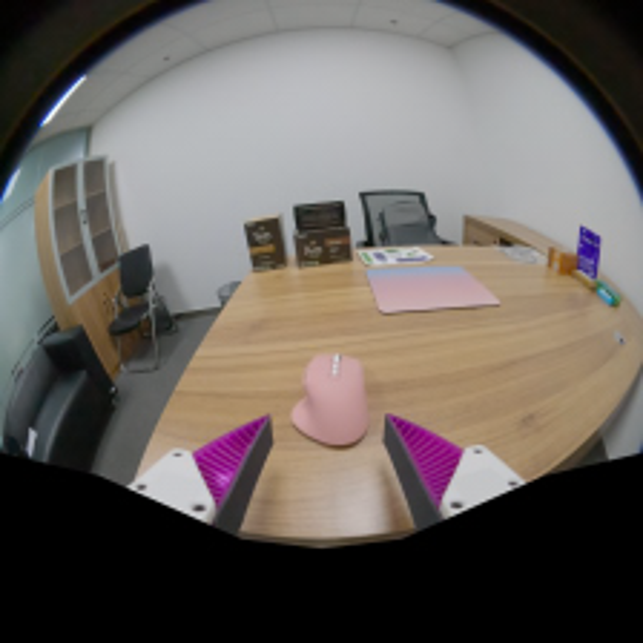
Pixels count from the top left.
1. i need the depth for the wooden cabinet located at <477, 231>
Depth: 49.5 in.
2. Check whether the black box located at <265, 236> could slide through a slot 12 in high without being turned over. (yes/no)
Yes.
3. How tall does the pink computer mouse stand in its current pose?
It stands 1.5 in high.
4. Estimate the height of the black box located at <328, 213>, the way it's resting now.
I'd say 6.5 in.
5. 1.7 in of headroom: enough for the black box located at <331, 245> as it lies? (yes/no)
No.
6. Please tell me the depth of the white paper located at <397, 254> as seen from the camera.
27.5 in or so.
